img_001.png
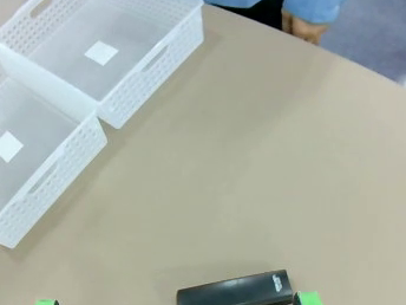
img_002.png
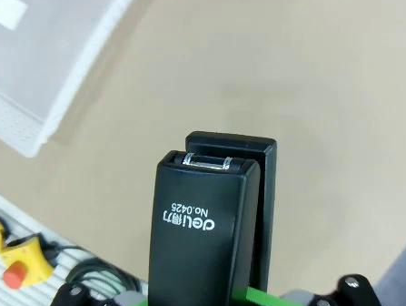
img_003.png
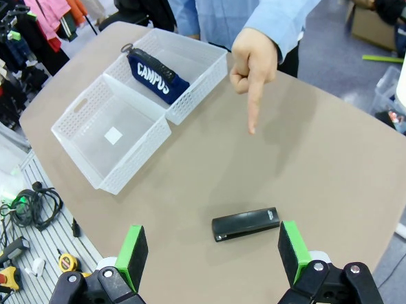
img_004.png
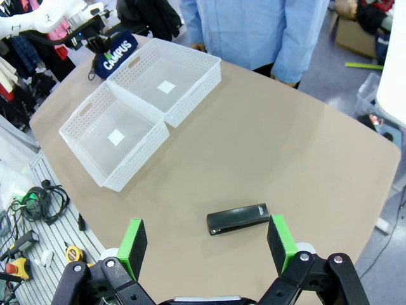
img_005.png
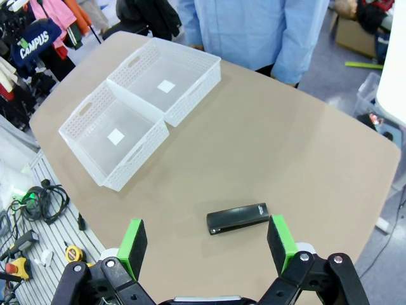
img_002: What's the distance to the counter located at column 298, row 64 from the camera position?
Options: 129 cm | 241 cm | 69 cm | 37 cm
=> 37 cm
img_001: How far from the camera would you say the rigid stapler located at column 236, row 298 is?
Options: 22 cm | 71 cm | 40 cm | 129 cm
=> 40 cm
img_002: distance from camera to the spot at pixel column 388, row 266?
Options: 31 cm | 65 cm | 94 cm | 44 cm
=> 44 cm
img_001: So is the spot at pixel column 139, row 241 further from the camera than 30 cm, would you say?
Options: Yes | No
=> Yes
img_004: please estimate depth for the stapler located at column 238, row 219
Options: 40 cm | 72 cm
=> 40 cm
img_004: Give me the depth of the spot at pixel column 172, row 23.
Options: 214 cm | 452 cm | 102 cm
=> 214 cm
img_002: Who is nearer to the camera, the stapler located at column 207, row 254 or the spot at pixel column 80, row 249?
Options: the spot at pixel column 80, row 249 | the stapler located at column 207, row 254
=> the stapler located at column 207, row 254
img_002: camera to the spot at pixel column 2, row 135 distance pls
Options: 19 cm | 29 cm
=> 29 cm
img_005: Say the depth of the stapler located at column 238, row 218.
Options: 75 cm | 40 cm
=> 40 cm
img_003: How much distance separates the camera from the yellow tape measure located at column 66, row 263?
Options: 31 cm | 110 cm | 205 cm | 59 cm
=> 59 cm
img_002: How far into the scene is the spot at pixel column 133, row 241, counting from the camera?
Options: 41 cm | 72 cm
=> 41 cm
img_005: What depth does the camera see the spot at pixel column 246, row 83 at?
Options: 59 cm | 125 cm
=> 59 cm
